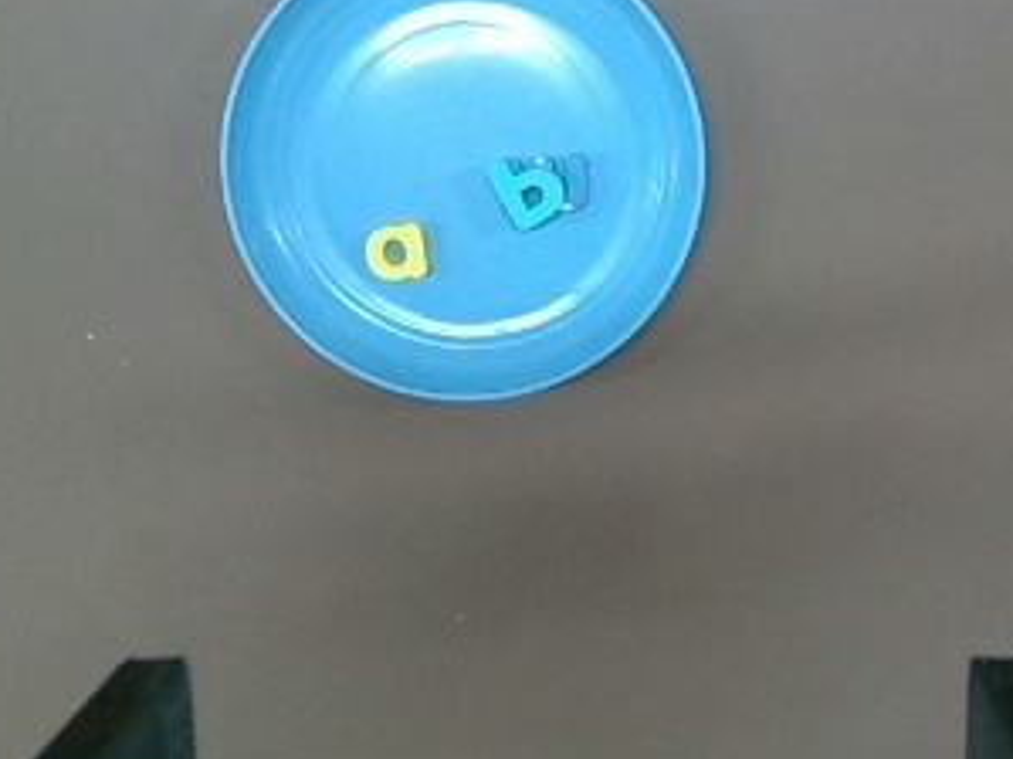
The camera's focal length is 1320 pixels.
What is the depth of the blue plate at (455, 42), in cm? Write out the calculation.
Physical size ≈ 19.8 cm
Edge pixels: (221, 160), (706, 160)
Apparent size = 706 - 221 = 485 px
Depth = focal length · physical size / apparent size = 1320 · 19.8 / 485 = 53.9 cm
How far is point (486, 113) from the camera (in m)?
0.551
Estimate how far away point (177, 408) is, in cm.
56.8
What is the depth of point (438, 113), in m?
0.550
